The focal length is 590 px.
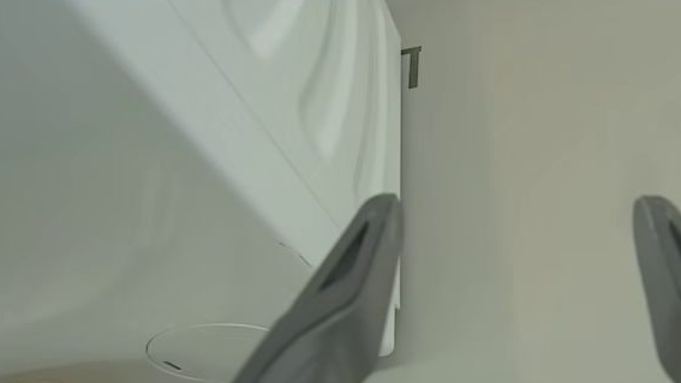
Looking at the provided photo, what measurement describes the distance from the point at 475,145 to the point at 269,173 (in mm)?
318

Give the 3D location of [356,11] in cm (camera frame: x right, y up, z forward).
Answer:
(1.4, 16.7, 55.9)

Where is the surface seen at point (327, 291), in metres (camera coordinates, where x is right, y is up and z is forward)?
(-0.002, -0.014, 0.087)

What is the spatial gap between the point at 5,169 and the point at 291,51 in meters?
0.167

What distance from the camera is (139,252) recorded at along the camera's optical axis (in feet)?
1.162

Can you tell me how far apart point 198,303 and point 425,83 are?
0.398 m

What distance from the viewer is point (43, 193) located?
315 millimetres

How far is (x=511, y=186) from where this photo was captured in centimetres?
55.3

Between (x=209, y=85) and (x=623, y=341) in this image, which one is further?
(x=623, y=341)

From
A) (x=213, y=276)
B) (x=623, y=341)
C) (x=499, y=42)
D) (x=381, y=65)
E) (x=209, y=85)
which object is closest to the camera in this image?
(x=209, y=85)

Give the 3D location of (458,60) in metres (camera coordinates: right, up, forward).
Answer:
(0.139, 0.156, 0.698)

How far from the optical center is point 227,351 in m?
0.453

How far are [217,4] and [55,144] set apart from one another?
0.101m

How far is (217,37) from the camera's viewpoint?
0.315m

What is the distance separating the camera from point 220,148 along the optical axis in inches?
11.78

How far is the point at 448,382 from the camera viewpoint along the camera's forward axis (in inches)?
18.12

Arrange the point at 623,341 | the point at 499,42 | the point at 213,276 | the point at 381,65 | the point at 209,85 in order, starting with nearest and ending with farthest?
the point at 209,85 → the point at 213,276 → the point at 623,341 → the point at 381,65 → the point at 499,42

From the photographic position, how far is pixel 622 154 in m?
0.523

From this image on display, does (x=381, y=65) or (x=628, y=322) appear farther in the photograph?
(x=381, y=65)

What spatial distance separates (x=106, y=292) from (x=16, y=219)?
0.076m

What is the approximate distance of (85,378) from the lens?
0.484 m

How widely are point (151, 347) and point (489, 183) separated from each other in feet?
1.023

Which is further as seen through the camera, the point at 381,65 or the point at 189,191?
the point at 381,65
